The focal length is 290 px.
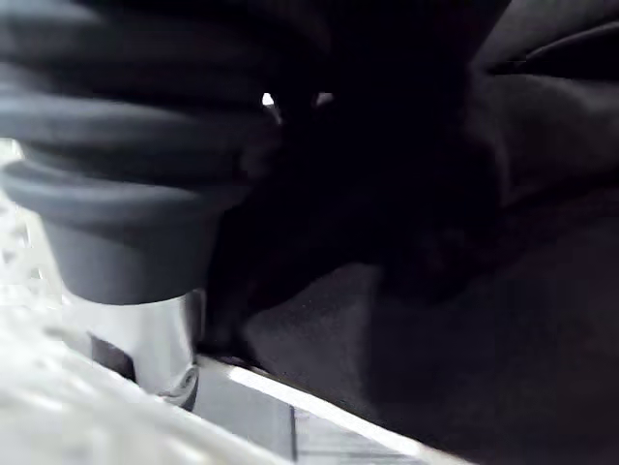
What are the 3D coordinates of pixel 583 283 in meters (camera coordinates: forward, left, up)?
(0.063, -0.061, -0.009)

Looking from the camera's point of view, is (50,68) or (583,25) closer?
(50,68)

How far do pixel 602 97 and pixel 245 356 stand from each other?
116mm

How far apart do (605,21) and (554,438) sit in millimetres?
168

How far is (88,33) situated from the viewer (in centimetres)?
7.0

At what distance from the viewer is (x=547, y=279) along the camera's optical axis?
2.54 inches

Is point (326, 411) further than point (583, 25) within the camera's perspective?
No

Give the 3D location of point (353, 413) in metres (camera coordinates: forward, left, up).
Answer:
(0.076, -0.013, -0.045)

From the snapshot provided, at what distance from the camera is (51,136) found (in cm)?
7.9

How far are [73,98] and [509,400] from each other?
145 mm

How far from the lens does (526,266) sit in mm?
67

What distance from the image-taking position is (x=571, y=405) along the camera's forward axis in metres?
0.072

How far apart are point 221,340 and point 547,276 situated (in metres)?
0.082

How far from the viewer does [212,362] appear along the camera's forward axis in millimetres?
80

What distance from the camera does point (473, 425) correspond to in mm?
77

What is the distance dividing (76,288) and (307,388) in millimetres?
65

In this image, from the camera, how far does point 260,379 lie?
0.077m

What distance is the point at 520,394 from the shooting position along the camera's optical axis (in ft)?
0.263

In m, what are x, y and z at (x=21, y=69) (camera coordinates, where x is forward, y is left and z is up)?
(0.077, 0.077, 0.047)

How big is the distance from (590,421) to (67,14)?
0.509 feet
